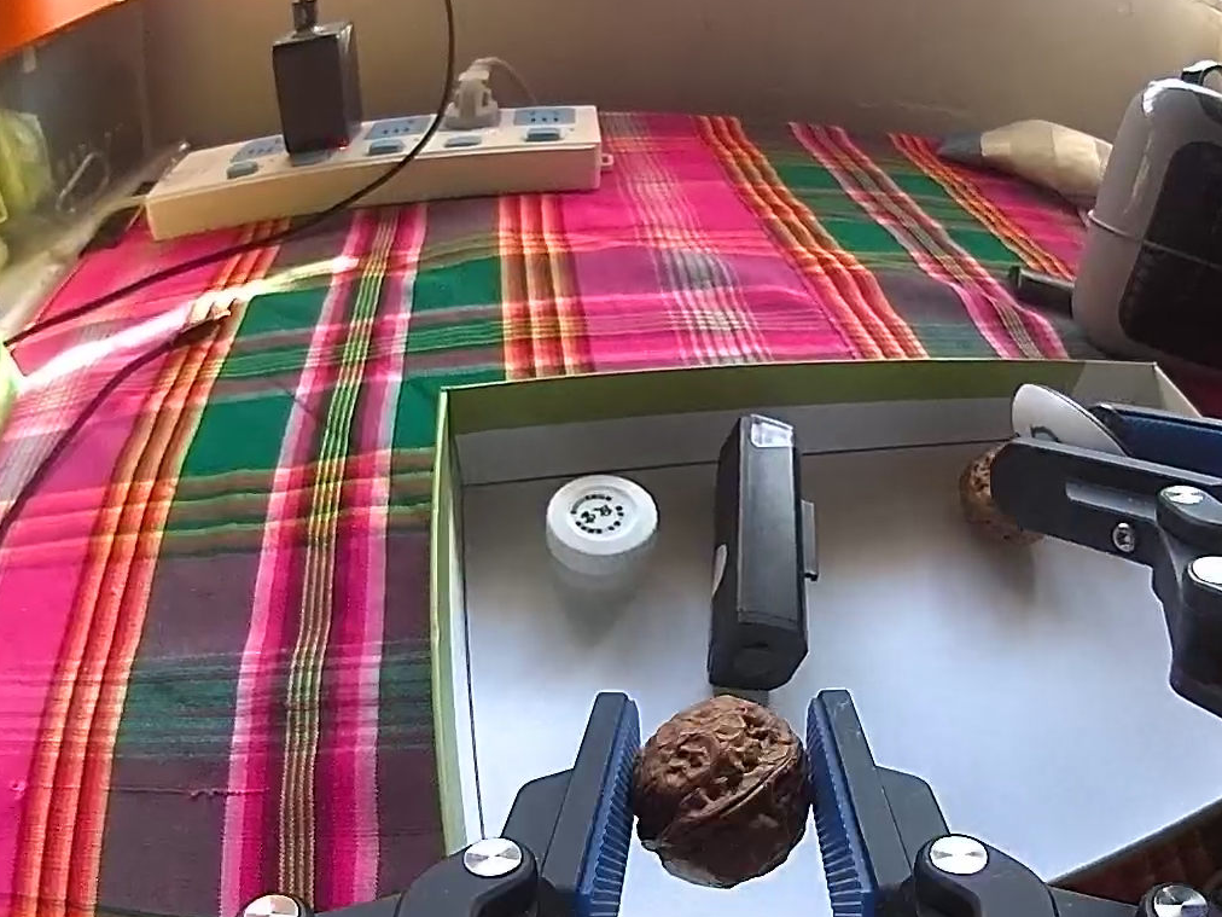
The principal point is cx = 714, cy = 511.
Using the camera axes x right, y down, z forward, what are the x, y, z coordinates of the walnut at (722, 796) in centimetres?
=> (0.0, 3.8, 10.0)
